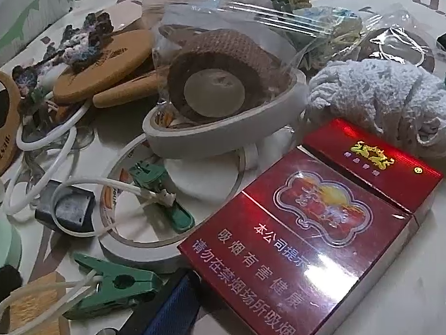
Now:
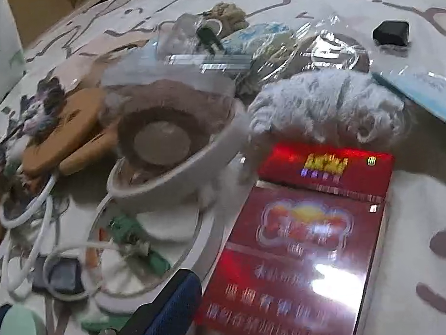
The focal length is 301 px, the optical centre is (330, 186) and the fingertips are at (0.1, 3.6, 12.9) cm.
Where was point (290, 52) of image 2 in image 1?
[355, 39]
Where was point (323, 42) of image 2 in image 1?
[393, 35]
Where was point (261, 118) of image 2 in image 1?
[323, 93]
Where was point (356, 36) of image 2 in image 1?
[425, 37]
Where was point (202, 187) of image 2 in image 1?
[245, 149]
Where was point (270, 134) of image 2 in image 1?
[328, 112]
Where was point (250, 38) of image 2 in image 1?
[318, 16]
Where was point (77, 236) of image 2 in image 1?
[95, 173]
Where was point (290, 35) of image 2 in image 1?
[359, 22]
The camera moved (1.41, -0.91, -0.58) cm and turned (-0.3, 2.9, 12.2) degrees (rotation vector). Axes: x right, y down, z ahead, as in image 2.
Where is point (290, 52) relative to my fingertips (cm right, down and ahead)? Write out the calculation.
Match in image 1: (355, 39)
Lens distortion: too large to triangulate
Depth ≈ 18.3 cm
Right of the camera ≈ -2.6 cm
Down from the camera ≈ -8.8 cm
From the fingertips = (right, down, depth) − fingertips = (-2.6, -8.8, 18.3) − (0.1, 3.6, 12.9) = (-2.7, -12.4, 5.4) cm
Would closing now pinch that exact spot? no
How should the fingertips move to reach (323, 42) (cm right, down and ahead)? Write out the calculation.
Match in image 1: (393, 35)
Lens distortion: too large to triangulate
Depth ≈ 17.6 cm
Right of the camera ≈ -0.5 cm
Down from the camera ≈ -9.2 cm
From the fingertips = (right, down, depth) − fingertips = (-0.5, -9.2, 17.6) − (0.1, 3.6, 12.9) = (-0.6, -12.8, 4.7) cm
Would closing now pinch that exact spot? no
